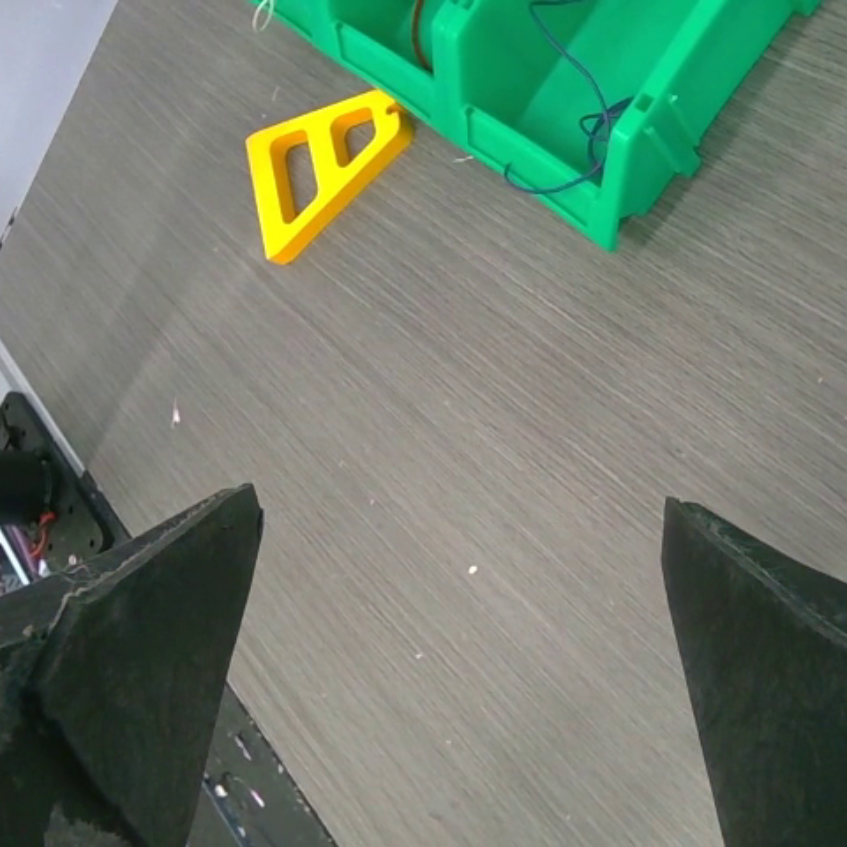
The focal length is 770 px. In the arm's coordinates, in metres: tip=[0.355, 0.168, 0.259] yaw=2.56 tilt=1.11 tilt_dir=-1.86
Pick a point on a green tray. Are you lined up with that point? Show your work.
Green tray: at (526, 110)
Where the gripper would land, going straight down: (726, 531)
Offset right in the image ≈ -0.097 m
Offset up in the image ≈ 0.238 m
Image right, in the arm's axes = (cos(yaw), sin(yaw)) = (cos(2.56), sin(2.56)) = (-0.836, 0.549)
Image up, in the arm's axes = (-sin(yaw), cos(yaw)) = (-0.549, -0.836)
Move = offset right · image right + offset up · image up = -0.097 · (-0.836, 0.549) + 0.238 · (-0.549, -0.836) = (-0.050, -0.252) m
New position = tip + move = (0.355, 0.168) + (-0.050, -0.252) = (0.305, -0.084) m
Distance to move = √((-0.050)² + (-0.252)²) = 0.257 m
Lined up (within 0.02 m)? 0.257 ≥ 0.02, so no
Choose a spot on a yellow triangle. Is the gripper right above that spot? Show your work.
Yellow triangle: at (293, 224)
Where the gripper would land, going straight down: (726, 531)
Offset right in the image ≈ -0.262 m
Offset up in the image ≈ 0.201 m
Image right, in the arm's axes = (cos(yaw), sin(yaw)) = (cos(2.56), sin(2.56)) = (-0.836, 0.549)
Image up, in the arm's axes = (-sin(yaw), cos(yaw)) = (-0.549, -0.836)
Move = offset right · image right + offset up · image up = -0.262 · (-0.836, 0.549) + 0.201 · (-0.549, -0.836) = (0.109, -0.312) m
New position = tip + move = (0.355, 0.168) + (0.109, -0.312) = (0.464, -0.144) m
Distance to move = √(0.109² + (-0.312)²) = 0.330 m
Lined up (within 0.02 m)? 0.330 ≥ 0.02, so no
